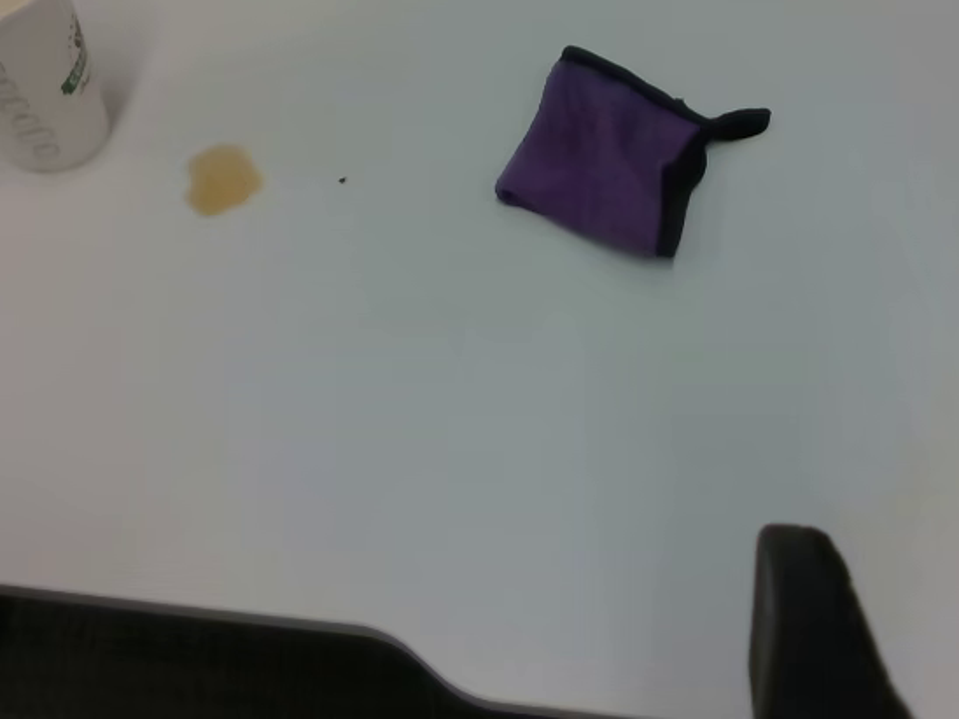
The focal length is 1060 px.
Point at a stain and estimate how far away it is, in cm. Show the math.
Location: (223, 172)
Edge pixels: (188, 194), (252, 162)
Size in pixels = √((252 − 188)² + (194 − 162)²) = 72 px
Physical size ≈ 3.9 cm
Depth = focal length × physical size ÷ size in pixels = 1060 × 3.9 ÷ 72 = 57.4 cm
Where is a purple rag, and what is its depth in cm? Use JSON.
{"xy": [608, 163], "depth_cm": 59.4}
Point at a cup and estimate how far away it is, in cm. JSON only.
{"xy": [53, 107], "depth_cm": 55.7}
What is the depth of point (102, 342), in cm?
54.3
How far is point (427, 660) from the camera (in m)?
0.468
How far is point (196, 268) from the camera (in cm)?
56.6
